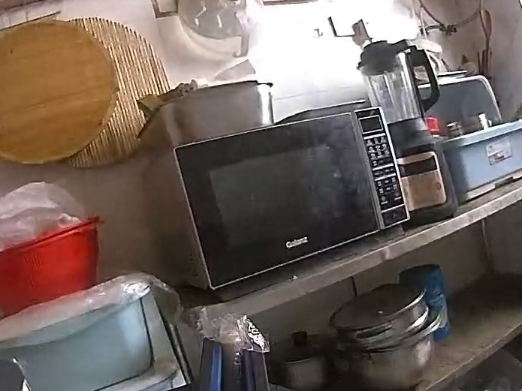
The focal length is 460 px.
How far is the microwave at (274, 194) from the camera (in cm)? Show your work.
True size: about 25.7 cm
Opposite edges: (258, 129), (291, 263)
Apparent size = sqrt((291 - 258)^2 + (263 - 129)^2) = 138 px
Depth = focal length * true size / apparent size = 460 * 25.7 / 138 = 85.7 cm
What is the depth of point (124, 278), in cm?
76.5
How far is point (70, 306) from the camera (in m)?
0.718
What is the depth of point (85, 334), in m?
0.740
